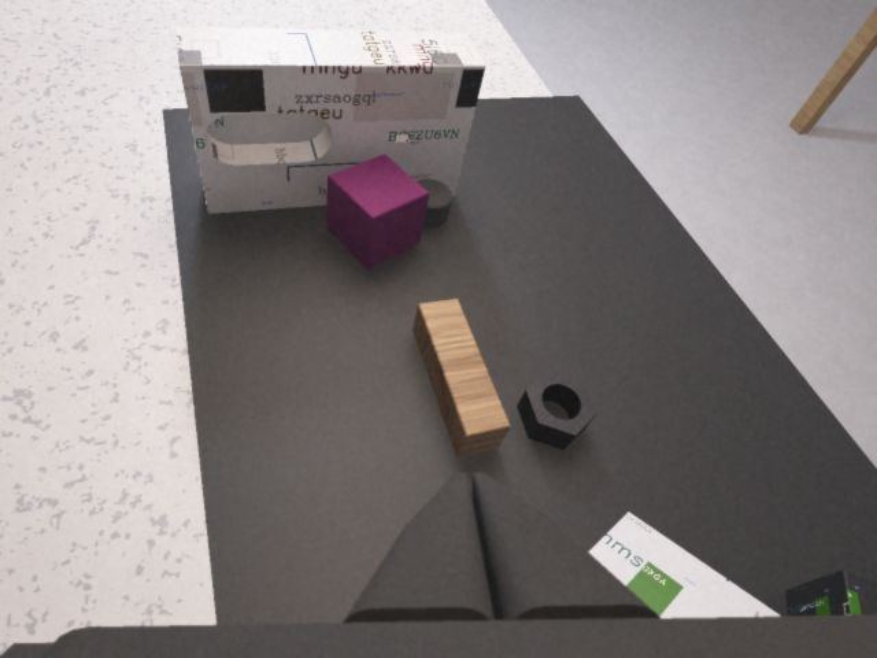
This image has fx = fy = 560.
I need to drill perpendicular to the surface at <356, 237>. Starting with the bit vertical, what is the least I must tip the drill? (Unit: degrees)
90
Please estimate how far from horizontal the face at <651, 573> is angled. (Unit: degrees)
24
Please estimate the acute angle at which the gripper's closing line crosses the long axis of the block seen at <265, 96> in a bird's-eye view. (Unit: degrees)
17
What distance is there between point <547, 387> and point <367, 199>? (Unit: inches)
7
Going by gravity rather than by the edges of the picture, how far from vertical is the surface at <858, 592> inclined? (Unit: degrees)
90
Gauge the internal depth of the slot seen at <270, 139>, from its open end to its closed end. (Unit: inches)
1
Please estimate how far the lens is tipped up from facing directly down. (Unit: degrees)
38
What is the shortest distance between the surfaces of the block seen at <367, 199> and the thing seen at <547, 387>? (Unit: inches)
6
